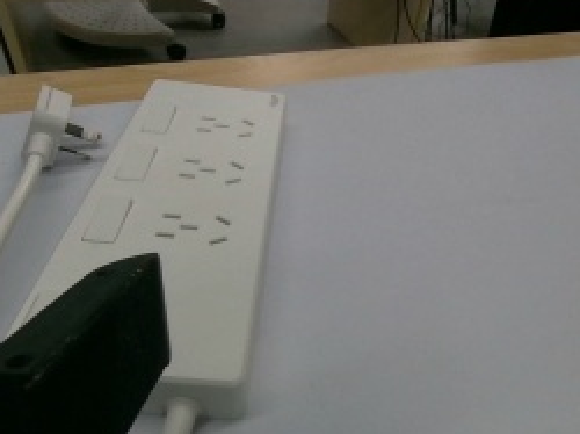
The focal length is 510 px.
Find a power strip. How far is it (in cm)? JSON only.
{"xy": [179, 214], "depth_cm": 23.5}
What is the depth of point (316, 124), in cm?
35.5
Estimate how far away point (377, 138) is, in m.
0.354
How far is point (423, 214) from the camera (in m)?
0.298
